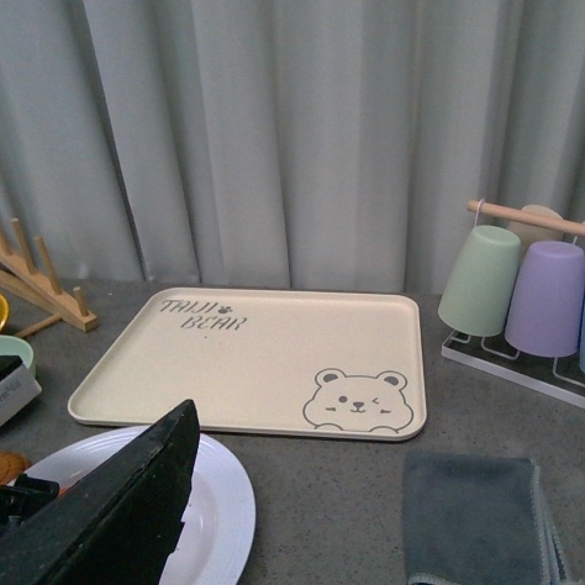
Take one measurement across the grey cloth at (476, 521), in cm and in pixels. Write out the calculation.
Actual size ≈ 12.0 cm
Endpoints: (404, 521), (552, 521)
Size in pixels = 552 − 404 = 148 px
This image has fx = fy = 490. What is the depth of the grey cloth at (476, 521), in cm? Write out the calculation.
Depth = focal length × actual size ÷ size in pixels = 490 × 12.0 ÷ 148 = 39.7 cm
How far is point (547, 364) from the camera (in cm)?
57.8
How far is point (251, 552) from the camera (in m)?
0.387
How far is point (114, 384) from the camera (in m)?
0.564
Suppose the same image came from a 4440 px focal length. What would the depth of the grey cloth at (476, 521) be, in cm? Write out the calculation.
Depth = focal length × actual size ÷ size in pixels = 4440 × 12.0 ÷ 148 = 360.0 cm
